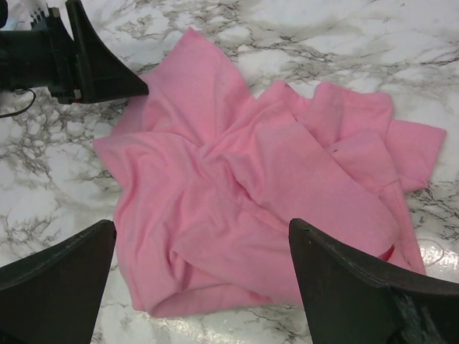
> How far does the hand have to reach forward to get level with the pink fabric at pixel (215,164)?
13.7 cm
